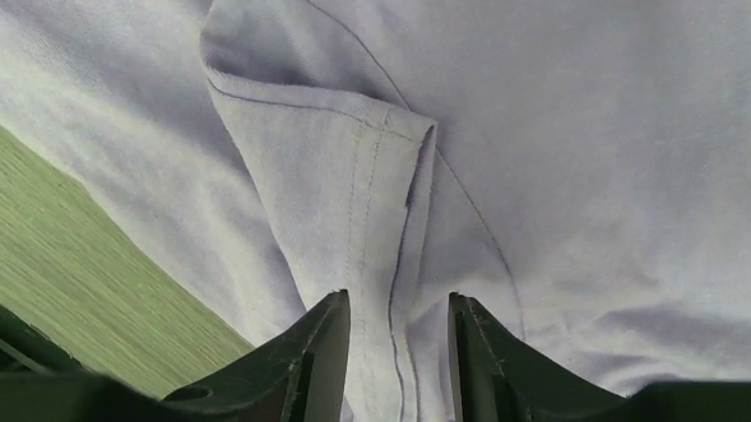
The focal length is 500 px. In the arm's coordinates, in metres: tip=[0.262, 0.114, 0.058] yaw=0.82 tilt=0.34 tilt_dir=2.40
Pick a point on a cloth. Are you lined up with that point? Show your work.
Cloth: at (525, 125)
Spot straight below the gripper: (402, 260)
Error right in the picture: about 0.040 m
Error up in the picture: about 0.043 m
Picture right, in the arm's axes = (cos(yaw), sin(yaw)) = (cos(0.82), sin(0.82)) = (0.682, 0.731)
Picture up, in the arm's axes = (-sin(yaw), cos(yaw)) = (-0.731, 0.682)
Move = error right * picture right + error up * picture up = 0.040 * (0.682, 0.731) + 0.043 * (-0.731, 0.682) = (-0.004, 0.059) m
Goal = tip + move = (0.262, 0.114) + (-0.004, 0.059) = (0.258, 0.173) m
Length of the move = sqrt((-0.004)^2 + 0.059^2) = 0.059 m
Lined up (within 0.02 m)? 0.059 >= 0.02, so no
